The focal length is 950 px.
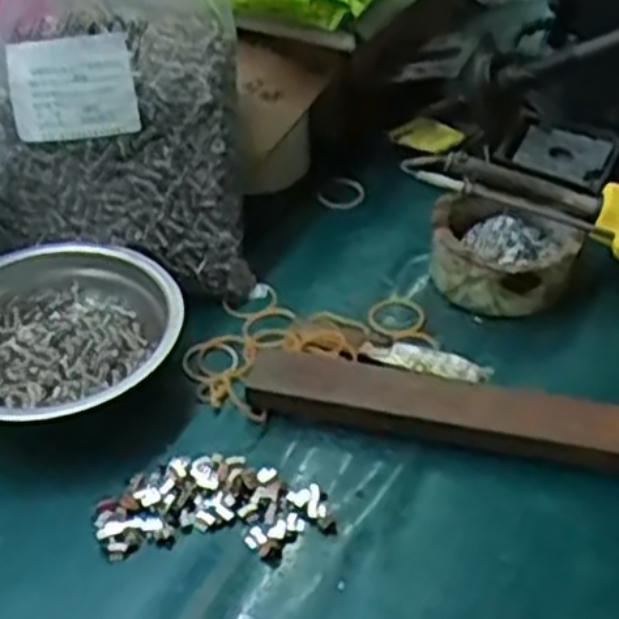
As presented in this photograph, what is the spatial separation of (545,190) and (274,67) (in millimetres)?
215

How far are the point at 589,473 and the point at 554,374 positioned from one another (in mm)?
77

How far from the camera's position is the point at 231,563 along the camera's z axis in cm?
40.5

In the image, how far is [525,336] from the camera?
516 millimetres

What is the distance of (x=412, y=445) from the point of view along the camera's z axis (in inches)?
17.84

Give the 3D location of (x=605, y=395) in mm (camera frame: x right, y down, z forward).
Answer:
(149, 43, 483)

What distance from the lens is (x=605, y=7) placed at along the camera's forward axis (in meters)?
0.65

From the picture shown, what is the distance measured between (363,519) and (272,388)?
8.4cm

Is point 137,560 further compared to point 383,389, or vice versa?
point 383,389

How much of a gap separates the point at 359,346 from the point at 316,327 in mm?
29

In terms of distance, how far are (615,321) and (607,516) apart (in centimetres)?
12.1

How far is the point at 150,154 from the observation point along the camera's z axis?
51.2 centimetres

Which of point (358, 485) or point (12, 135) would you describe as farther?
point (12, 135)

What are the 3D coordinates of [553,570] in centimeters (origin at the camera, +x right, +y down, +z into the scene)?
(10.1, 10.8, 39.5)

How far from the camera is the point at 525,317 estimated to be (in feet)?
1.72

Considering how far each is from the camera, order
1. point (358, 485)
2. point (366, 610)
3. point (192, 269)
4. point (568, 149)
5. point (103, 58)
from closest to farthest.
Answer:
point (366, 610) → point (358, 485) → point (103, 58) → point (192, 269) → point (568, 149)

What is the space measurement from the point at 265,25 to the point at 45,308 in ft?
0.78

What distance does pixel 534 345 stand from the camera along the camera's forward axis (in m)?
0.51

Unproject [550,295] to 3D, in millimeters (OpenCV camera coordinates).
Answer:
(130, -7, 516)

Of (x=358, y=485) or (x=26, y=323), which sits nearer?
(x=358, y=485)

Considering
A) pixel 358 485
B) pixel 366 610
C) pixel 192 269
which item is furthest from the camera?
pixel 192 269

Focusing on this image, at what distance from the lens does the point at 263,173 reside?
617 mm

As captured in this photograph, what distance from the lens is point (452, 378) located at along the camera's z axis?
48.4 cm
